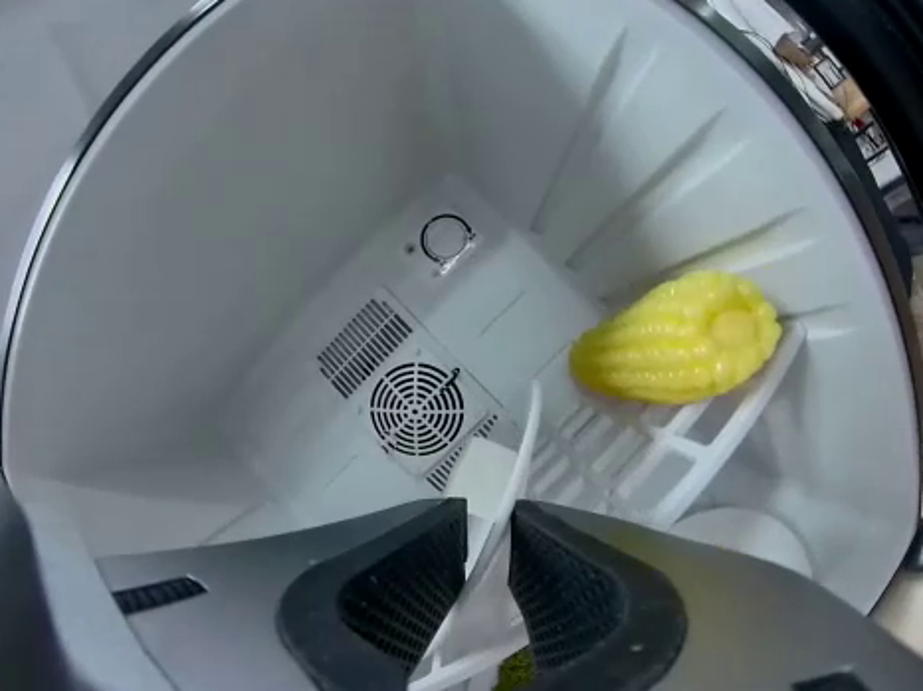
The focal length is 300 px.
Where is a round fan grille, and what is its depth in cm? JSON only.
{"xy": [416, 406], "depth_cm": 24.7}
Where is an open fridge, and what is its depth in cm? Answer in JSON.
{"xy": [244, 216], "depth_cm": 12.8}
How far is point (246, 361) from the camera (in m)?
0.221
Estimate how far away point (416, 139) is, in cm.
18.3
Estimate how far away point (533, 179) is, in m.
0.173
